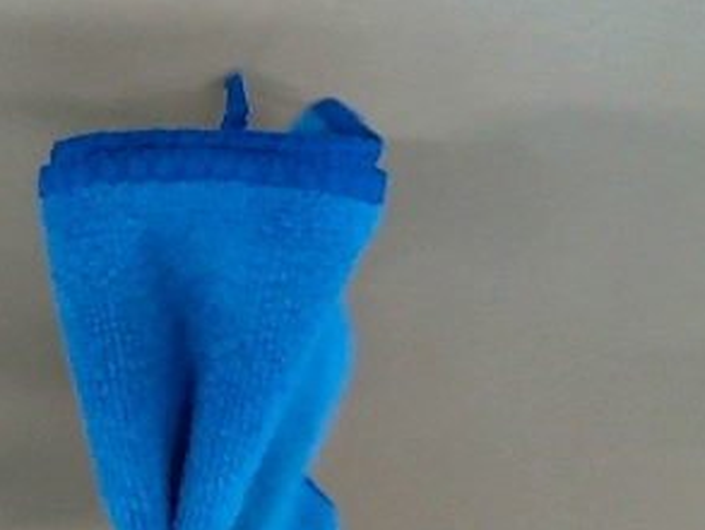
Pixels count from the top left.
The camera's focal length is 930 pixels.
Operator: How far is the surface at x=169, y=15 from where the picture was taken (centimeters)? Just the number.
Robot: 27.9
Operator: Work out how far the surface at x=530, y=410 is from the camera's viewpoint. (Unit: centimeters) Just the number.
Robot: 31.7
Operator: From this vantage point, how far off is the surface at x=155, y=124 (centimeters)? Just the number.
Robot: 29.2
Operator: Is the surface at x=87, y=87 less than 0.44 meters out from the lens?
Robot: Yes
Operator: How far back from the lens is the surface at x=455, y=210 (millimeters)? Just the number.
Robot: 297
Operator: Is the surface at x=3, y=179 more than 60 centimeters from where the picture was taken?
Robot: No
